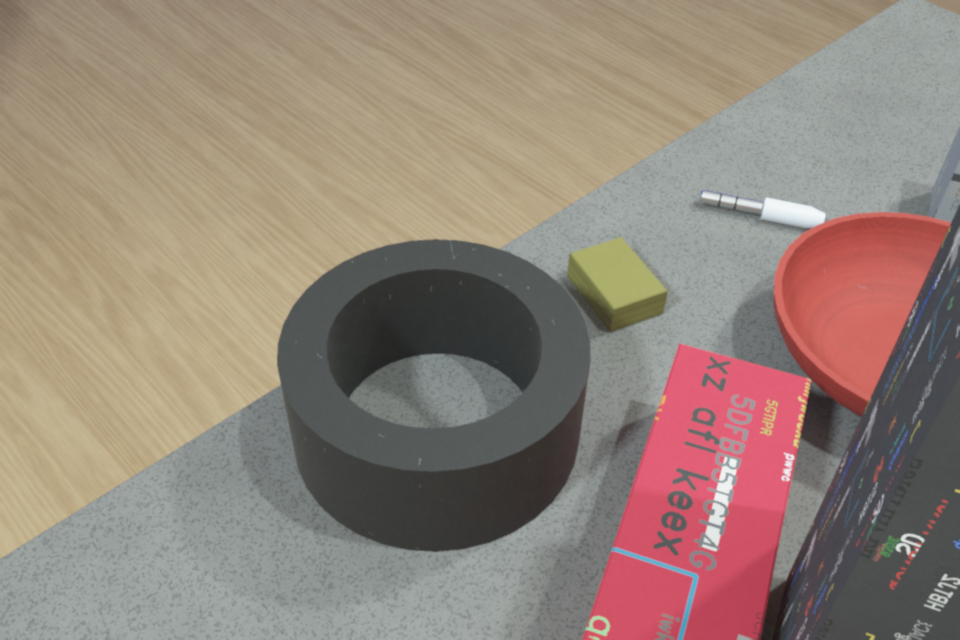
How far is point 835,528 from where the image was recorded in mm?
260

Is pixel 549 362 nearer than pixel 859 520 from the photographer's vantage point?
No

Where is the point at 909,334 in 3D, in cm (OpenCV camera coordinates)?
(10.2, 0.3, 23.8)

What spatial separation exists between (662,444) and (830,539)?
0.081 metres

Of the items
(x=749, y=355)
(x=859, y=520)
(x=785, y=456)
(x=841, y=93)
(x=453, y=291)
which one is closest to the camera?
(x=859, y=520)

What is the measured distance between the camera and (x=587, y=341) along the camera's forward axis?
35.5 centimetres

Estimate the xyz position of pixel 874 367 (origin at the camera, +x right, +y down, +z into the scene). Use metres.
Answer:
(0.160, 0.019, 0.407)

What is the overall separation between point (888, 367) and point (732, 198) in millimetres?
229

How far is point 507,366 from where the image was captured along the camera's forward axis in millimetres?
402

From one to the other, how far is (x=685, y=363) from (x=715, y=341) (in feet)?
0.217

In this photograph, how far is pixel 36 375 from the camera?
1578 millimetres

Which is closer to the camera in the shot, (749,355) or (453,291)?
(453,291)

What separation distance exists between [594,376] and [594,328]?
2.7cm

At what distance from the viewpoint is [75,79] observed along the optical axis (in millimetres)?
2159

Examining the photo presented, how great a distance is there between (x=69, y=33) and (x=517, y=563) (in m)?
2.286

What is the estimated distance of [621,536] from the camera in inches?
12.22

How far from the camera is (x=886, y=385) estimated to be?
0.250 meters

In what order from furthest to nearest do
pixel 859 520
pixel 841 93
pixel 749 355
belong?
1. pixel 841 93
2. pixel 749 355
3. pixel 859 520

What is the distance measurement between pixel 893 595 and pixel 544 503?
0.527 ft

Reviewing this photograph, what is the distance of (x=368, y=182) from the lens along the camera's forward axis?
6.322 feet

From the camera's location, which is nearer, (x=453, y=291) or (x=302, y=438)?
(x=302, y=438)

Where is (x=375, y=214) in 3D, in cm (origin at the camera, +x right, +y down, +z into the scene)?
(-19.4, -19.6, 186.1)

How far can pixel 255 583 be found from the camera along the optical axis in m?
0.340
